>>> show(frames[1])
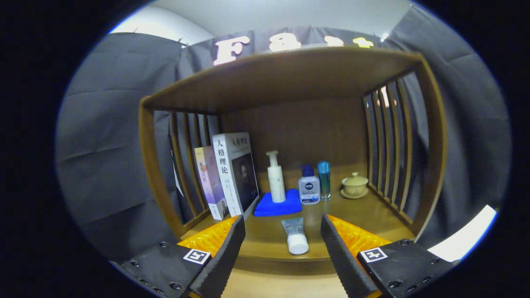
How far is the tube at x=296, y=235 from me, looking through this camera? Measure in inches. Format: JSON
{"value_in": 9.7}
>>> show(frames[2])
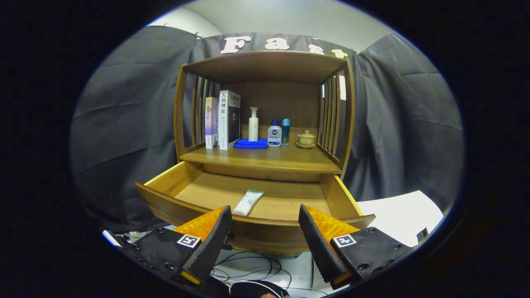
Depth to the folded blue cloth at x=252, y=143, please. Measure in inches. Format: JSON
{"value_in": 21.5}
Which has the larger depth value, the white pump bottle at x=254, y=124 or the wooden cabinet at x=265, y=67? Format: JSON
{"value": "white pump bottle"}
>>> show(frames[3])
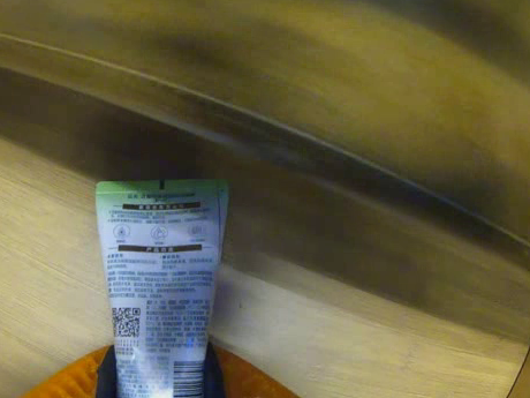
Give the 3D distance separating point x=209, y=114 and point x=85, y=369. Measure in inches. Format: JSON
{"value_in": 4.3}
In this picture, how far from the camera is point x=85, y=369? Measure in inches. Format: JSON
{"value_in": 4.3}
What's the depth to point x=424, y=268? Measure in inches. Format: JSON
{"value_in": 7.8}
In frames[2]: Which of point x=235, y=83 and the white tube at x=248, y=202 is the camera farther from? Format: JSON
{"value": "point x=235, y=83"}
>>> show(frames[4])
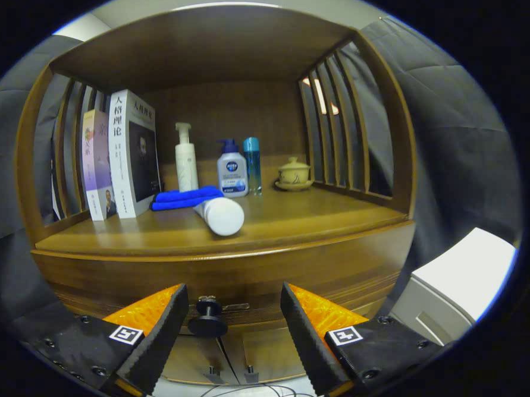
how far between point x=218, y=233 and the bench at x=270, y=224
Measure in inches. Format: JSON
{"value_in": 2.4}
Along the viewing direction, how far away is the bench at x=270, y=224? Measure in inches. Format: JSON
{"value_in": 8.5}
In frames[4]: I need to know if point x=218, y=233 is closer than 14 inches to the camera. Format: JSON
{"value": true}
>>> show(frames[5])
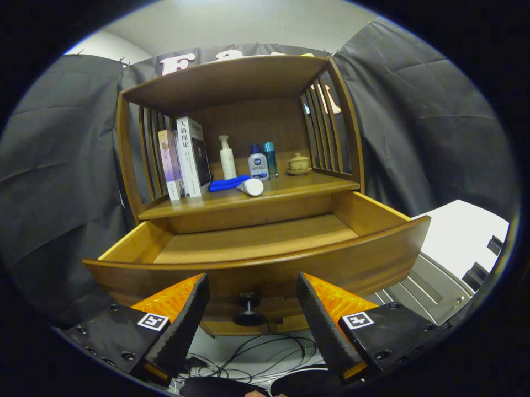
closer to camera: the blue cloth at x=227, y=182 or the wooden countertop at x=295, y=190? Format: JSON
{"value": "wooden countertop"}
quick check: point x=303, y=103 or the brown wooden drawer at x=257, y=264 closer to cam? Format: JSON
{"value": "brown wooden drawer at x=257, y=264"}
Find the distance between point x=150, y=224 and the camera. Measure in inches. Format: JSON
{"value_in": 14.6}
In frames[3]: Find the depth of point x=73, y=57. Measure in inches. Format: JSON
{"value_in": 2.5}
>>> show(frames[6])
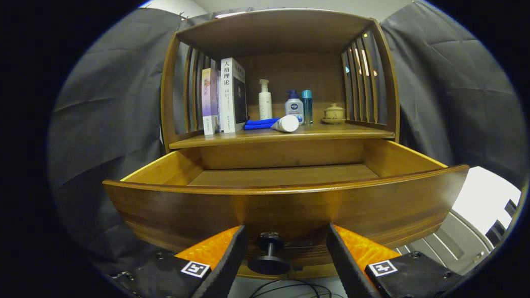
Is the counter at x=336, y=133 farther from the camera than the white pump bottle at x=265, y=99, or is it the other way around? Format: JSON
{"value": "white pump bottle"}
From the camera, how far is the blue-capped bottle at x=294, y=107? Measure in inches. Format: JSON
{"value_in": 20.5}
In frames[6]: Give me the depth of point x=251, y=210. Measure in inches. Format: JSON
{"value_in": 5.3}
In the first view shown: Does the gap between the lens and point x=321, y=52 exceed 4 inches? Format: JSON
{"value": true}
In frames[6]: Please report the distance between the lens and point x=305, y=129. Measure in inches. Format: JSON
{"value_in": 15.8}
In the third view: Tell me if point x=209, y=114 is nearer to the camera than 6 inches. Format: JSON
{"value": true}
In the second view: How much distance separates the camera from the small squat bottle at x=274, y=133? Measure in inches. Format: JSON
{"value_in": 22.5}
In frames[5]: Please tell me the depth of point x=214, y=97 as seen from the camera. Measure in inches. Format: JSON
{"value_in": 20.8}
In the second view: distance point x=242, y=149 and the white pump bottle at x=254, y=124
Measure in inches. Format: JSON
{"value_in": 5.9}
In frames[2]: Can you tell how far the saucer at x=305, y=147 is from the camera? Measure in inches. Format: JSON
{"value_in": 22.6}
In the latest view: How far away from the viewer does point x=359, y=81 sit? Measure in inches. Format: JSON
{"value_in": 17.2}
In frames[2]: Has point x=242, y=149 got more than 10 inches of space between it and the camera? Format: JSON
{"value": true}
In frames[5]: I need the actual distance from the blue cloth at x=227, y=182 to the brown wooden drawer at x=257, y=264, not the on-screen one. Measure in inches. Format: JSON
{"value_in": 15.7}
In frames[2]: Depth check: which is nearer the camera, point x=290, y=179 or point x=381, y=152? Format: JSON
{"value": "point x=290, y=179"}
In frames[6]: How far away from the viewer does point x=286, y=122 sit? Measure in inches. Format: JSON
{"value_in": 13.0}
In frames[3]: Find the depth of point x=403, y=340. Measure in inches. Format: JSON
{"value_in": 7.2}
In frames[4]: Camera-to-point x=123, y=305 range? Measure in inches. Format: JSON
{"value_in": 5.7}
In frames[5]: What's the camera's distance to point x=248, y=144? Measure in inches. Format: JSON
{"value_in": 26.2}
